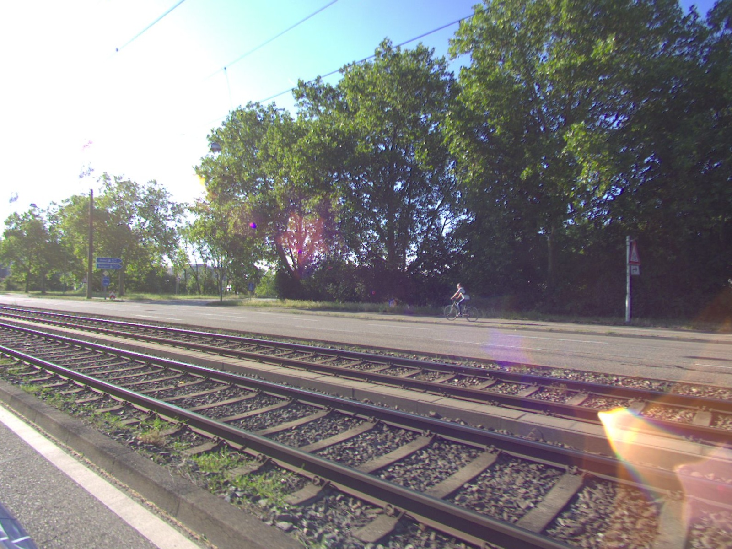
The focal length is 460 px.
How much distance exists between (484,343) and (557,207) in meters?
12.6

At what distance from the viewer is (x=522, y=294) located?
25706 mm

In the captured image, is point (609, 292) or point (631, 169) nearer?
point (631, 169)

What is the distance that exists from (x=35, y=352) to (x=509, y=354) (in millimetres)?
10924

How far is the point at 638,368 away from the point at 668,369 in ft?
1.89

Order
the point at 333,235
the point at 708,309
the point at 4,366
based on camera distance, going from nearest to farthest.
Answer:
the point at 4,366 < the point at 708,309 < the point at 333,235

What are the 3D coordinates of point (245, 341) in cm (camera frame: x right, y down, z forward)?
(-307, 166, 1150)

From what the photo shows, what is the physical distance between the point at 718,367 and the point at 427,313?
1620 cm

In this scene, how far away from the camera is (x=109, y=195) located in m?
52.4

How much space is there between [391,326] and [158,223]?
41.6 meters

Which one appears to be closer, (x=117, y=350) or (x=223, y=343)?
(x=117, y=350)

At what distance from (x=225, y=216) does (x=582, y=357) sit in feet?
110

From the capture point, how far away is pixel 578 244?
80.2 ft

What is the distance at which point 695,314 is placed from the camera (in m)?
20.3

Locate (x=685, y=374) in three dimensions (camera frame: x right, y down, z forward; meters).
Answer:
(5.51, 1.68, 8.17)

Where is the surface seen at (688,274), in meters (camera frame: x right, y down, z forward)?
(13.49, -0.02, 19.76)

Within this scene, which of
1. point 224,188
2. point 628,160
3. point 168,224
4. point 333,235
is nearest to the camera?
point 628,160

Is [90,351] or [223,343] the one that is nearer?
[90,351]

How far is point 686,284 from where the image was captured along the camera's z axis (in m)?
20.6

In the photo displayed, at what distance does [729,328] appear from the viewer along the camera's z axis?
17321 mm

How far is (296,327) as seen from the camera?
17599 millimetres

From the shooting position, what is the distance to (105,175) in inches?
2024

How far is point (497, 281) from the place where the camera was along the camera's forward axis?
1048 inches
